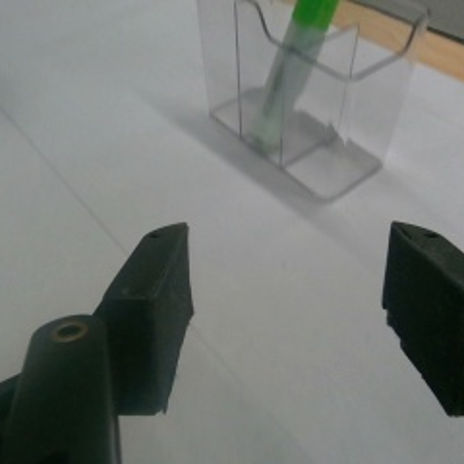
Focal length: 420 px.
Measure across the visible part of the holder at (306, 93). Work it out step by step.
Actual span ≈ 9.3 cm
Opposite edges: (313, 37), (313, 194)
Span in the image = 194 - 37 = 157 px
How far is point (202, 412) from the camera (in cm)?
18.5
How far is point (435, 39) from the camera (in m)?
0.435
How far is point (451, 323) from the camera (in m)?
0.075
